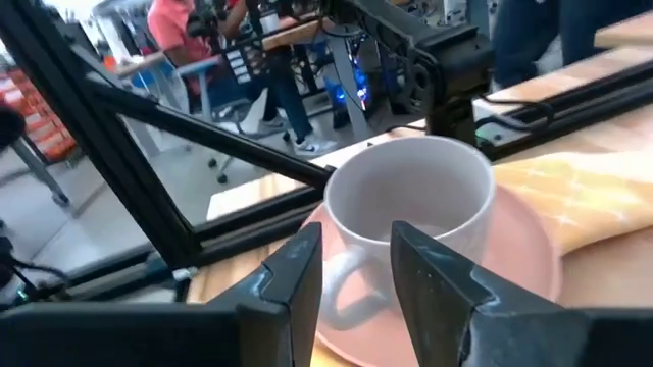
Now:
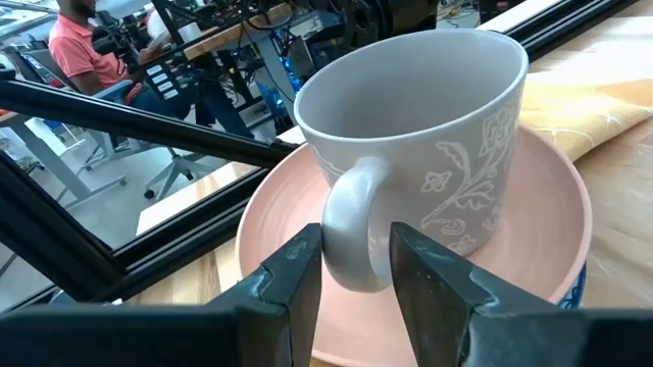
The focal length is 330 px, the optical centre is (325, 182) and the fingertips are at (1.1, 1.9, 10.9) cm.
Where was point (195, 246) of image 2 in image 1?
[256, 238]
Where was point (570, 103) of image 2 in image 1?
[594, 193]
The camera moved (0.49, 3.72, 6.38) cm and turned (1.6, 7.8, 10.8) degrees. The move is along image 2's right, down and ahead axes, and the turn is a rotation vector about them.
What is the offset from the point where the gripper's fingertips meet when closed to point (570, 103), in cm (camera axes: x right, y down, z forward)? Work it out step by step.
In image 1: (594, 193)
Lens distortion: small
With the camera's turn undone = (594, 193) rotated by (-1.6, -7.8, -10.8) degrees = (525, 159)
Disparity in y = 159 - 103 = 56 px
Pixels from centre = 159 - 182 = -23 px
Depth = (focal length * move down - pixels from centre * move ahead) / disparity = (330 * 3.72 - (-23) * 6.38) / 56 = (1227.6 - (-146.74)) / 56 = 1374.34 / 56 = 24.5 cm
Right of the camera ~ 18.5 cm
Down from the camera ~ -6.0 cm
From the fingertips = (right, down, depth) - fingertips = (18.5, -6.0, 24.5) - (1.1, 1.9, 10.9) = (17.4, -7.9, 13.6) cm
Between the fingers? no
